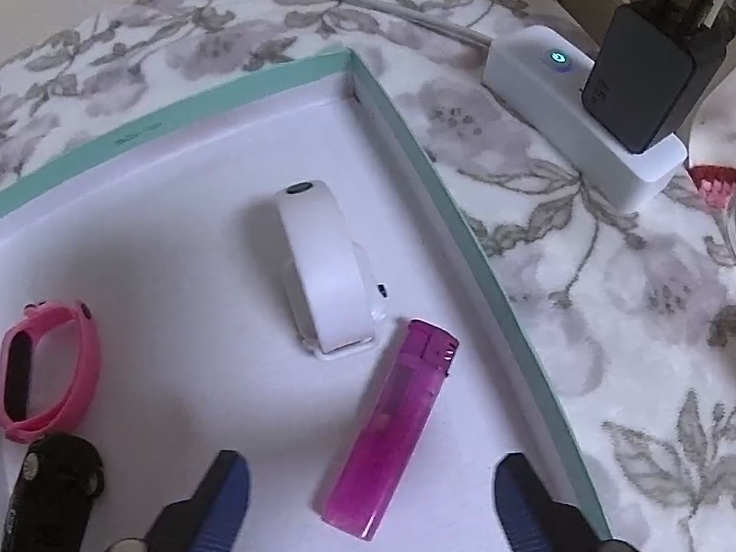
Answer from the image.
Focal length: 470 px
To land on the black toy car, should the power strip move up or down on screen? Down
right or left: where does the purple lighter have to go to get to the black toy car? Left
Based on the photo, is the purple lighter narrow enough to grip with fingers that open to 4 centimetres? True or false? True
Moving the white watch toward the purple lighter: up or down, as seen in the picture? Down
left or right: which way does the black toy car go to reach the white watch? Right
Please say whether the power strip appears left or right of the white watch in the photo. Right
